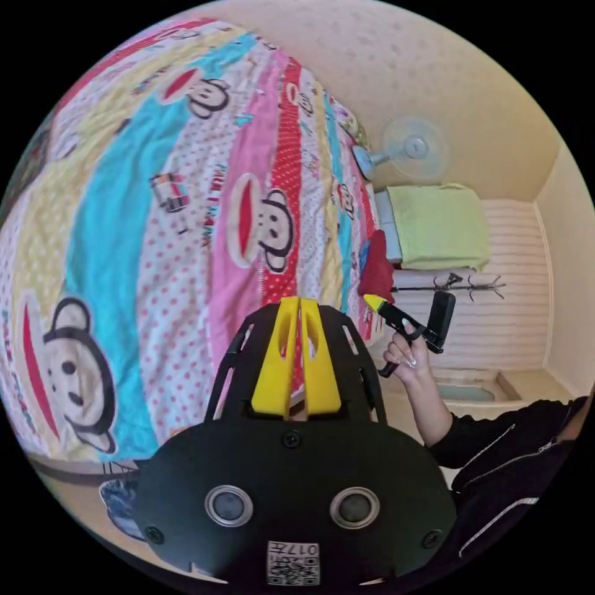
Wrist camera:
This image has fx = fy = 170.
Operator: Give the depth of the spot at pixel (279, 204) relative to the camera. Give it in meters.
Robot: 0.397
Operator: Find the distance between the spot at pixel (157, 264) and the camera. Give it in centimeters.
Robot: 20.2
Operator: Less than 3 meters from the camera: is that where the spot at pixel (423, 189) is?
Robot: Yes
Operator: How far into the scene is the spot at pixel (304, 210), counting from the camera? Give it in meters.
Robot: 0.474
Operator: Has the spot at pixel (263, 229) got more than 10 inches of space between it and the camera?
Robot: Yes
